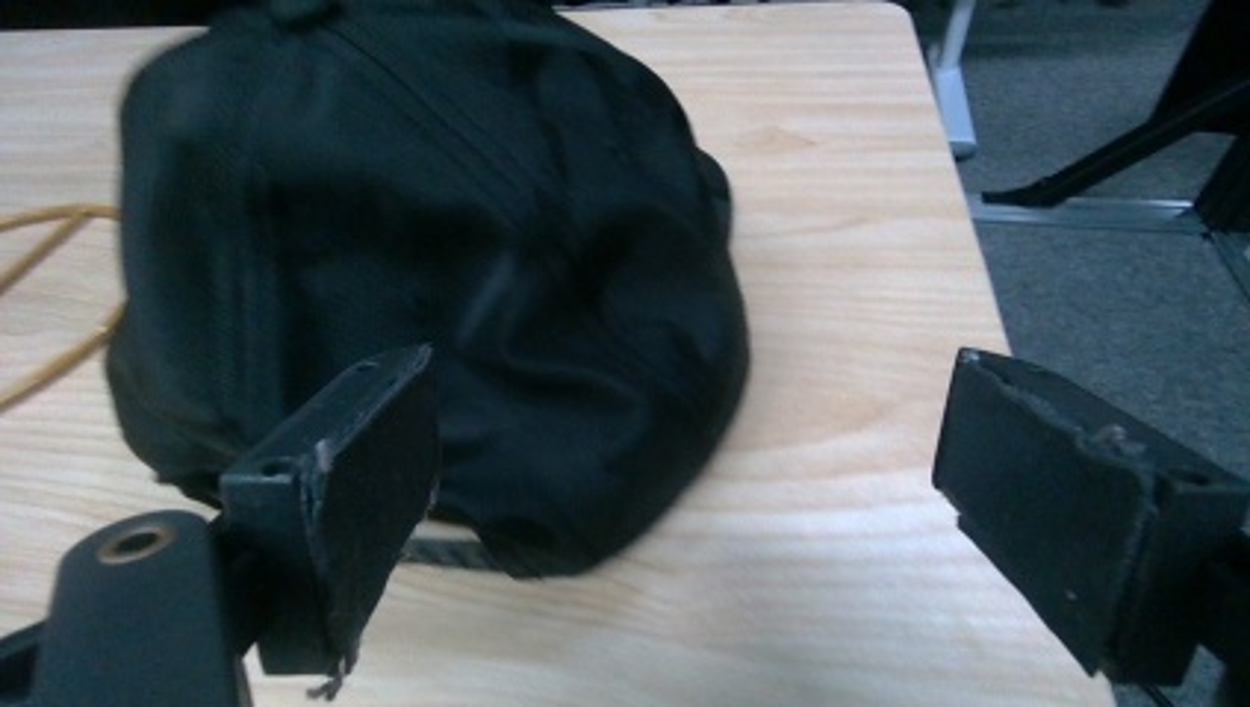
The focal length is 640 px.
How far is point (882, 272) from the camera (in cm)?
24.8
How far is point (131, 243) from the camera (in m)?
0.142
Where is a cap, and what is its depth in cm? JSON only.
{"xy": [428, 251], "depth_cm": 14.4}
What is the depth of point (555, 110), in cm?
15.9
